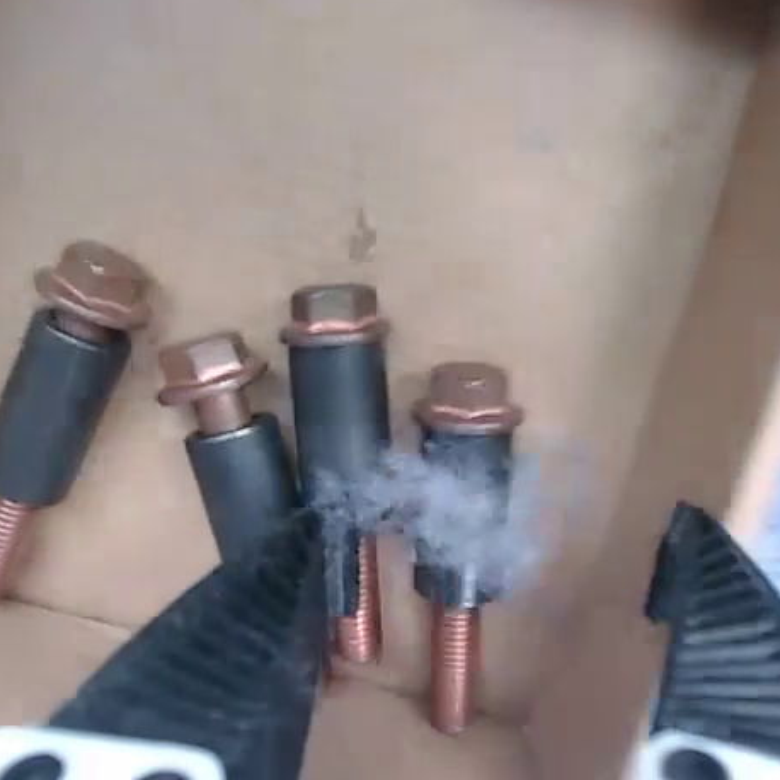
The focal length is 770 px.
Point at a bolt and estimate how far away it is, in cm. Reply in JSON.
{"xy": [208, 372], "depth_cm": 13.9}
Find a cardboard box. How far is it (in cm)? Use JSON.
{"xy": [602, 183], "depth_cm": 14.5}
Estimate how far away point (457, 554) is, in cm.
15.2
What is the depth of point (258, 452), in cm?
14.4
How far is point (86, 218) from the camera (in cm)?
14.8
